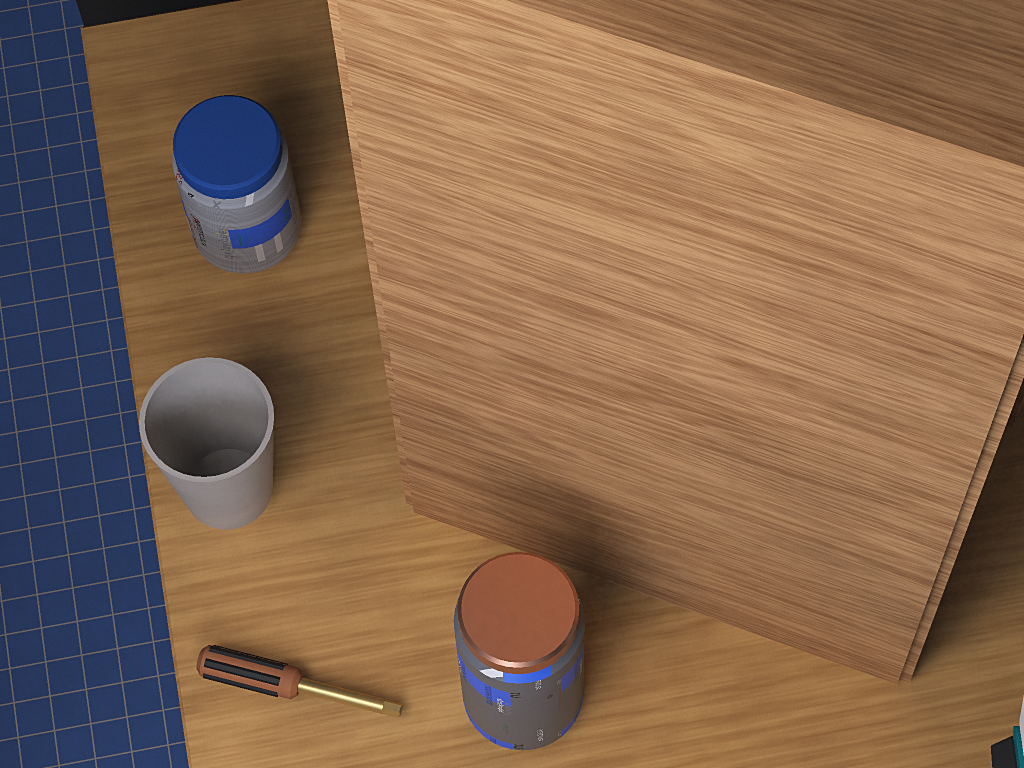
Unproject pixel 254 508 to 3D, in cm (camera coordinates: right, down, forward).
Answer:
(-14.5, 7.0, 154.3)

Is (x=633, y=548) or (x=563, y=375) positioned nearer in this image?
(x=563, y=375)

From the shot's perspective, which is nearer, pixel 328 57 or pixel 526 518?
pixel 526 518

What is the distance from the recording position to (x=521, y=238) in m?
1.185

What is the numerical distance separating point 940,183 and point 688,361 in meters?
0.248

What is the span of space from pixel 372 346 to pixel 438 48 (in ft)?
1.833

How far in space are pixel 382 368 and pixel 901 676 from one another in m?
0.348

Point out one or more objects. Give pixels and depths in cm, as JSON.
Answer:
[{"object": "jar", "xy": [520, 650], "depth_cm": 137.4}, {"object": "screwdriver", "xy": [280, 680], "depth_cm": 150.6}]

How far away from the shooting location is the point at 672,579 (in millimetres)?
1502

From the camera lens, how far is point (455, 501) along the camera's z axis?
59.88 inches

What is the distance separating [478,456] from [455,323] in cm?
16.3

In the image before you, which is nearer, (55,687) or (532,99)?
(532,99)

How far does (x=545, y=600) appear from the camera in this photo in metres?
1.385

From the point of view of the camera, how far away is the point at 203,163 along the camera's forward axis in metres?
1.533

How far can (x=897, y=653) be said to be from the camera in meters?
1.472

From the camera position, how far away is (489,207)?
1169mm

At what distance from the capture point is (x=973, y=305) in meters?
1.084

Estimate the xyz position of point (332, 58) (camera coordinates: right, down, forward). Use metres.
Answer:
(-0.110, -0.200, 1.684)
